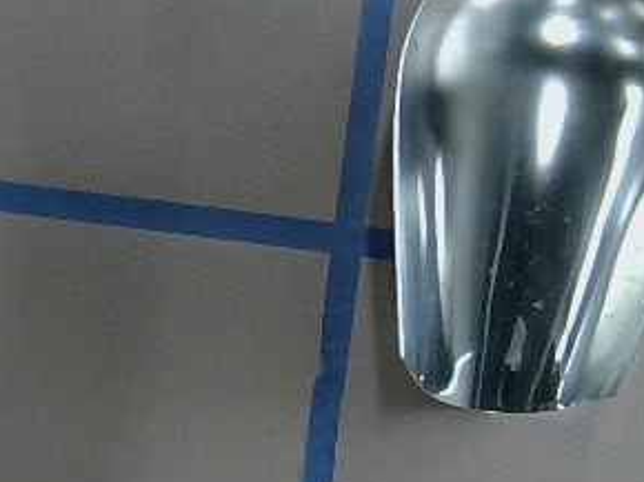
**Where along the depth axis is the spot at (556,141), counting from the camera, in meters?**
0.321 meters

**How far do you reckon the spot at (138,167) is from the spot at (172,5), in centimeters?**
5.5 centimeters

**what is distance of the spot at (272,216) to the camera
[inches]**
13.2 inches

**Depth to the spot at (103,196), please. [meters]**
0.331 meters

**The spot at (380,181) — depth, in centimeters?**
34.2 centimeters

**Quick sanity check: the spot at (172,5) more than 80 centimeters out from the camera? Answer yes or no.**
No

